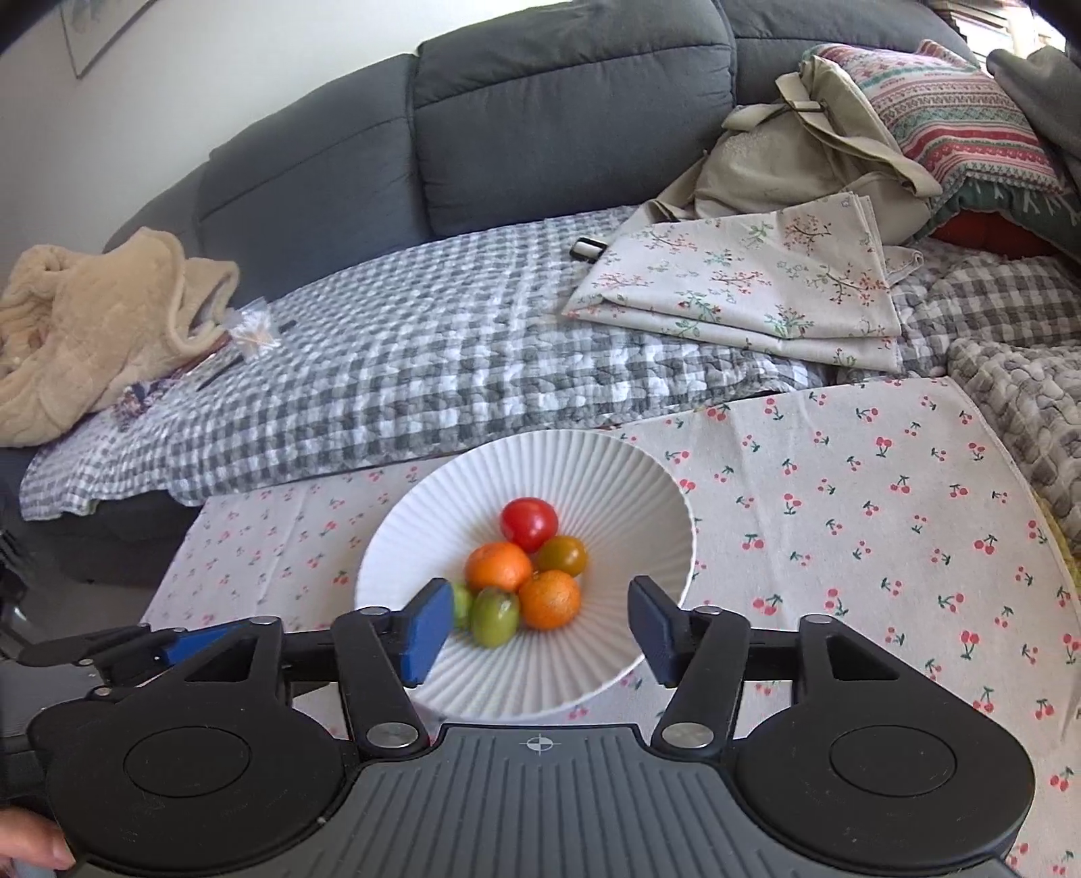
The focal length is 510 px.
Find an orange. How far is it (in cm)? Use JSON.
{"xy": [498, 566], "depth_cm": 29.6}
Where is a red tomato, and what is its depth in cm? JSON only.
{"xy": [529, 524], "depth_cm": 31.9}
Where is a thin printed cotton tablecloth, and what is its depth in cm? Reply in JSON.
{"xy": [879, 514], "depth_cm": 27.6}
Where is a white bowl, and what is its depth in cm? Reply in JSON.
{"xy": [541, 467], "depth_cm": 36.2}
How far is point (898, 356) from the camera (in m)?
0.328
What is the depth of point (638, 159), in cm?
67.0
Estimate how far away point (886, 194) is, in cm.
37.6
